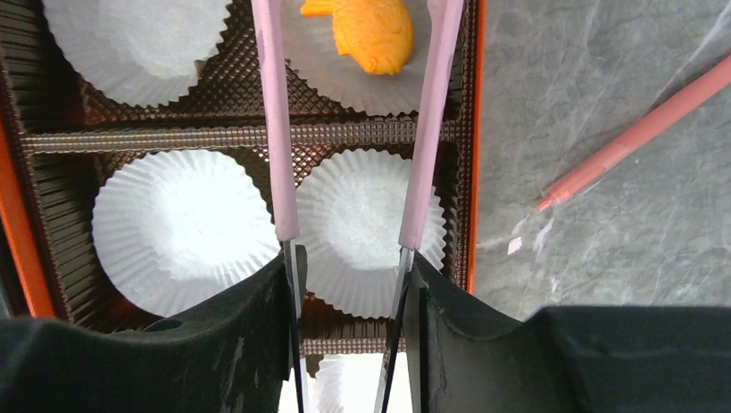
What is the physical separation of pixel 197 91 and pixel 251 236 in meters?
0.079

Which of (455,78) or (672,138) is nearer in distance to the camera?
(455,78)

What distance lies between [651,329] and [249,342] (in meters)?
0.077

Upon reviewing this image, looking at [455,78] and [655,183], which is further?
[655,183]

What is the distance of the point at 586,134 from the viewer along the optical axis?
0.687 ft

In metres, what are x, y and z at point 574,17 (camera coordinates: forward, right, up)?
(0.194, 0.106, 0.096)

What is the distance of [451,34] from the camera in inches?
4.11

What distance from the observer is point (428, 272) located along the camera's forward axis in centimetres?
11.4

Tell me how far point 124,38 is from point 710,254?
1.104ft

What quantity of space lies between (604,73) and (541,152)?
0.167 feet

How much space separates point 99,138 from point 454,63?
0.155 metres

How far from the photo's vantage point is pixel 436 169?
188mm

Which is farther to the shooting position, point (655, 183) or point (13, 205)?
point (655, 183)

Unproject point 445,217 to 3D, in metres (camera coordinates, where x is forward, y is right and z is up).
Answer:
(0.187, 0.039, -0.005)

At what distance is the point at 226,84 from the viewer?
0.195 metres

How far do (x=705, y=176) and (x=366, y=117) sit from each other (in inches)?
7.79

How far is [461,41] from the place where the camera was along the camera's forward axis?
0.157 metres

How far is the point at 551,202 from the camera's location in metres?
0.215

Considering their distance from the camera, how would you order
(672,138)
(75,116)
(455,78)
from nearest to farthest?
1. (455,78)
2. (75,116)
3. (672,138)

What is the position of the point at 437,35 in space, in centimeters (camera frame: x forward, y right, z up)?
(10.5, 2.0, 4.7)

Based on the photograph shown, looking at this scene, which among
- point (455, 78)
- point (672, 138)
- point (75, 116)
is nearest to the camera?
point (455, 78)

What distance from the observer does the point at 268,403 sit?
104 mm

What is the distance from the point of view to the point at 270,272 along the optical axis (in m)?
0.115
